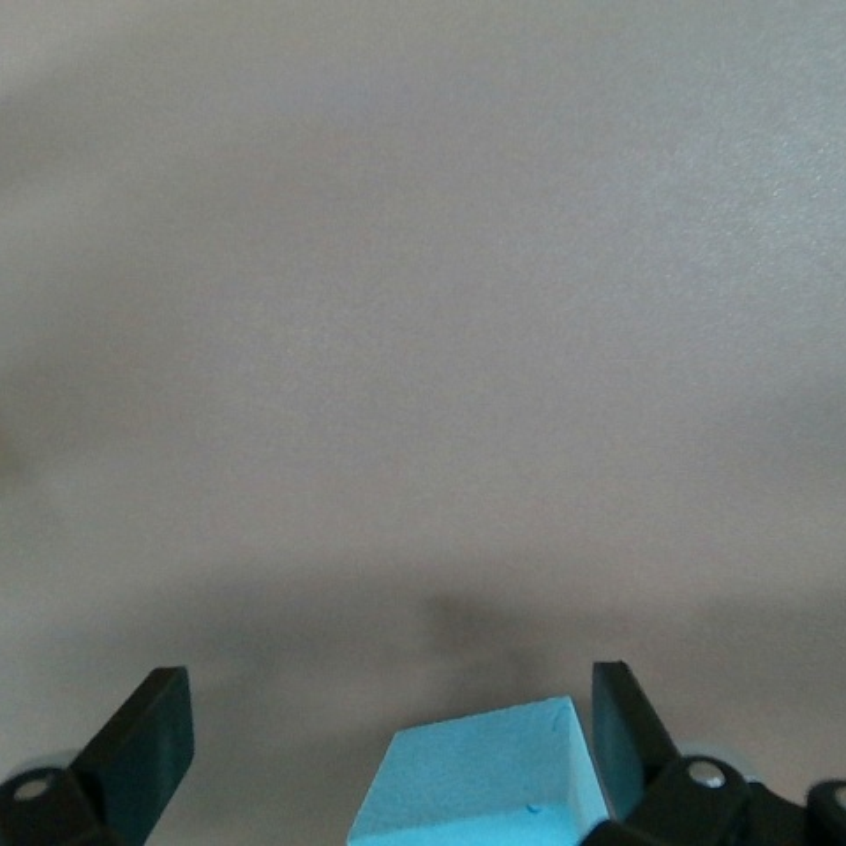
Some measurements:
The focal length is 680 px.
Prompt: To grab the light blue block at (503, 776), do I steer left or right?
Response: right

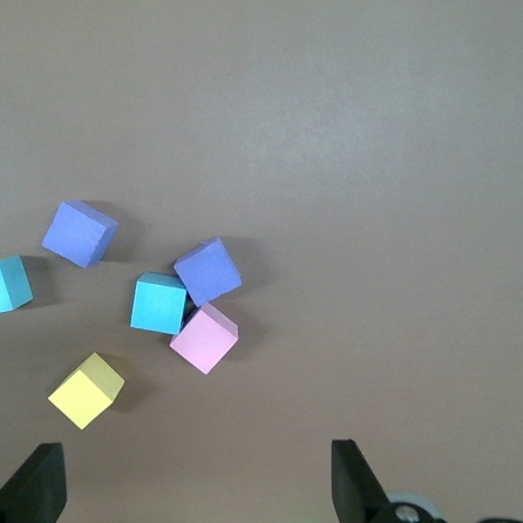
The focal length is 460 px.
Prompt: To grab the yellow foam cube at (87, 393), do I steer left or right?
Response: left

